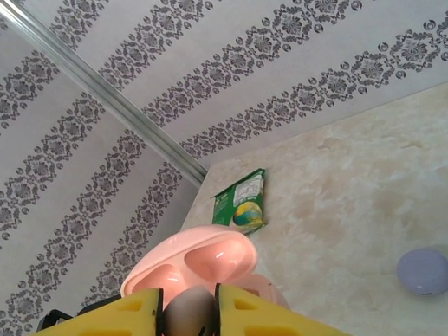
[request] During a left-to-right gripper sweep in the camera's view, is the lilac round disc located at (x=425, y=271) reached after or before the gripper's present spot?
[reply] After.
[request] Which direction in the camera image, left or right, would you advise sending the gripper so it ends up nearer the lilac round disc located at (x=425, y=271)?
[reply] Right.
